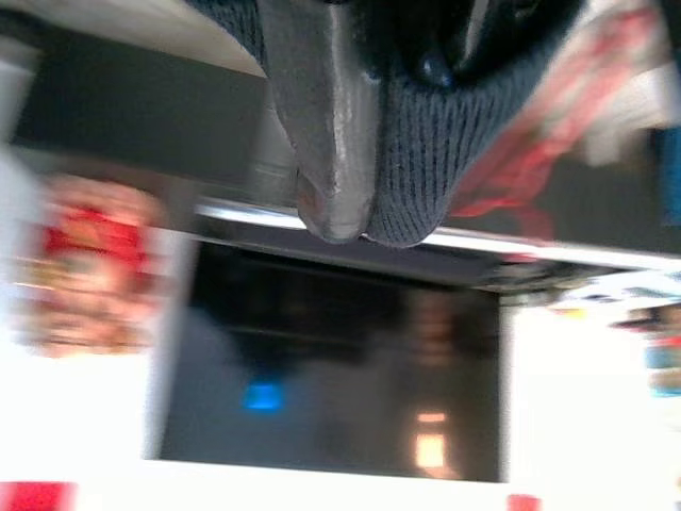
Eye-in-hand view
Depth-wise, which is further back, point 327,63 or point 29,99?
point 29,99
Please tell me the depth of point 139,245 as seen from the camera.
1027 mm
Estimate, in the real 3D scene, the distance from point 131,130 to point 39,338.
483 mm
